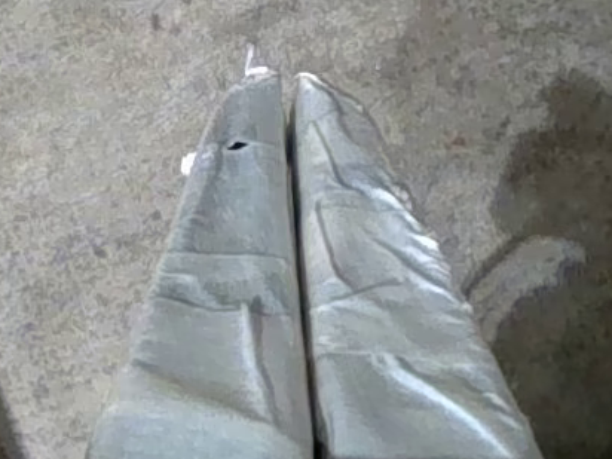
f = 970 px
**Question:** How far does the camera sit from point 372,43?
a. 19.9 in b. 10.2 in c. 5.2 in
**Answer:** a

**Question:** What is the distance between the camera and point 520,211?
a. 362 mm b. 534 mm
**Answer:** b

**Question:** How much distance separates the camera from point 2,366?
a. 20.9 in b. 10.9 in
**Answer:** a

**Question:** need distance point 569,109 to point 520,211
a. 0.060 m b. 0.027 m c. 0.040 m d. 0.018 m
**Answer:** a

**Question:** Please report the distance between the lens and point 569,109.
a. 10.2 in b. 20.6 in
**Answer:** b

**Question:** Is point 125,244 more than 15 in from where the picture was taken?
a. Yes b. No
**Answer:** a

